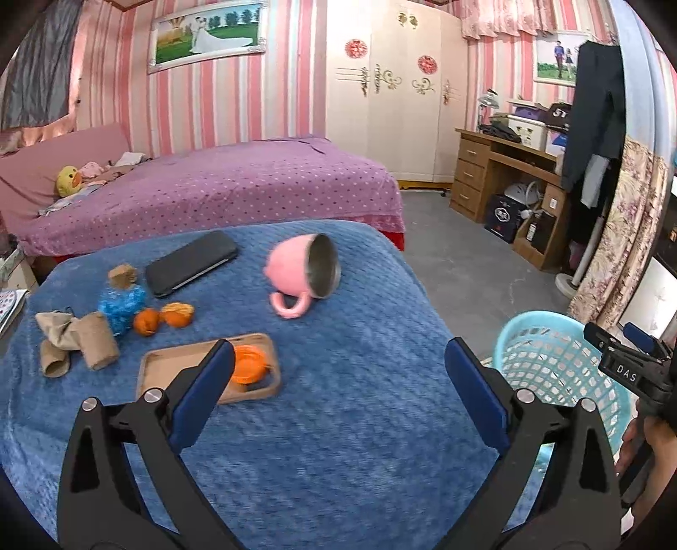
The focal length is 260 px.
Estimate the distance that separates the surface at (x=364, y=486) and the surface at (x=494, y=226).
1: 6.8 feet
2: 13.0 feet
Answer: 1: 6.8 feet
Q: distance between the surface at (x=241, y=149) and the surface at (x=531, y=246)?
1: 18.3 feet
2: 11.5 feet
3: 7.2 feet
4: 4.5 feet
Answer: 3: 7.2 feet
Compute the depth of the surface at (x=347, y=211) in camera coordinates.
1: 3.4 feet
2: 16.2 feet
3: 7.5 feet
Answer: 1: 3.4 feet
camera to the surface at (x=241, y=149) distance pls
1: 1.2 feet
2: 5.7 feet
3: 2.6 feet
4: 0.6 feet
Answer: 2: 5.7 feet
Ranking the surface at (x=457, y=76) and the surface at (x=364, y=486) by distance from the camera, which comes out farther?
1: the surface at (x=457, y=76)
2: the surface at (x=364, y=486)
Answer: 1: the surface at (x=457, y=76)
Not the pixel distance, the real one: how far is the surface at (x=347, y=211) from the surface at (x=457, y=76)?
1: 11.6 feet
2: 7.9 feet
Answer: 2: 7.9 feet
